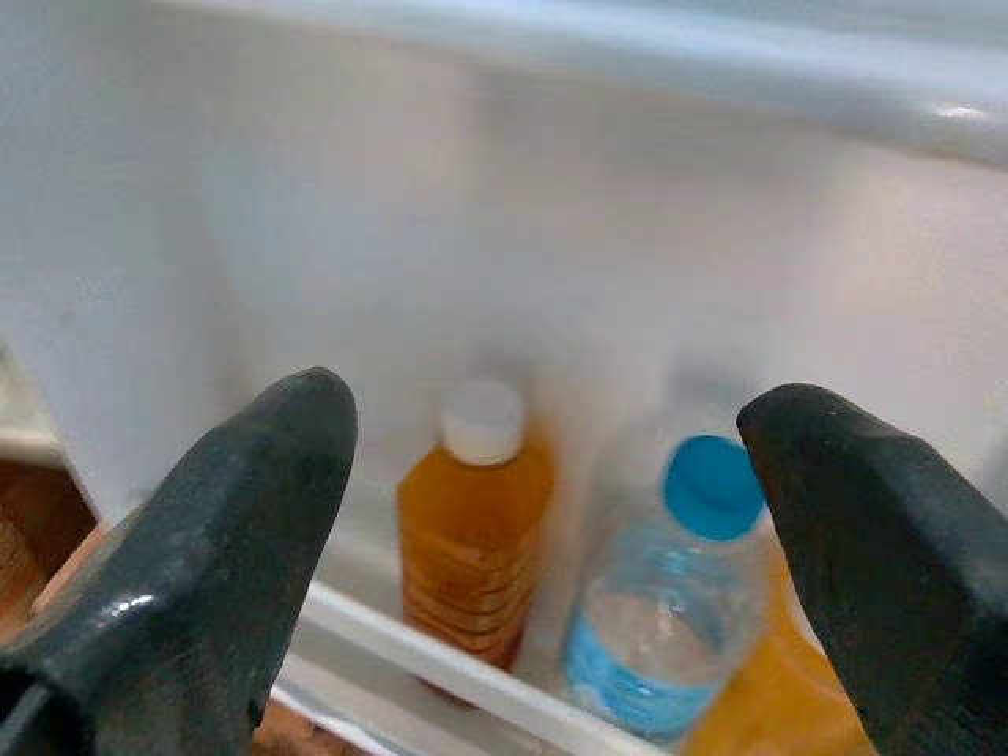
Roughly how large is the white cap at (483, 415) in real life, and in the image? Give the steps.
Physical span ≈ 3.1 cm
Endpoints: (483, 380), (483, 465)
Span in the image = 465 − 380 = 85 px
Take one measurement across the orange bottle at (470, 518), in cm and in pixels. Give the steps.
Physical span ≈ 5.7 cm
Endpoints: (399, 505), (539, 531)
Span in the image = √((539 − 399)² + (531 − 505)²) = 142 px
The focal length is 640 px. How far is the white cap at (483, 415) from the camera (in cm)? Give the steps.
Depth = focal length × physical span / span in the image = 640 × 3.1 / 85 = 23.3 cm
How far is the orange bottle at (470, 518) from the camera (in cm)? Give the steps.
Depth = focal length × physical span / span in the image = 640 × 5.7 / 142 = 25.7 cm
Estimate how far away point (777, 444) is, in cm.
9.4
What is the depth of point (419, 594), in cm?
26.2
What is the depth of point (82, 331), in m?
0.24
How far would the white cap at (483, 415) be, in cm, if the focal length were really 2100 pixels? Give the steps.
Depth = focal length × physical span / span in the image = 2100 × 3.1 / 85 = 76.6 cm
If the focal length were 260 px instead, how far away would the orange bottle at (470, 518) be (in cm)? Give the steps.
Depth = focal length × physical span / span in the image = 260 × 5.7 / 142 = 10.4 cm
